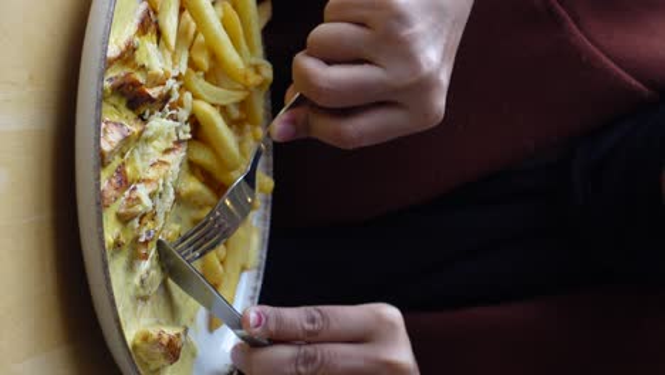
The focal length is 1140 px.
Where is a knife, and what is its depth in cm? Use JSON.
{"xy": [203, 293], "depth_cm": 71.6}
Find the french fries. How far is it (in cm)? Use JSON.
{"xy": [218, 134], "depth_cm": 73.2}
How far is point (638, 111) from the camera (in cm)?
90.0
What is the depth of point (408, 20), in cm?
74.4
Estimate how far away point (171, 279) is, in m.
0.71
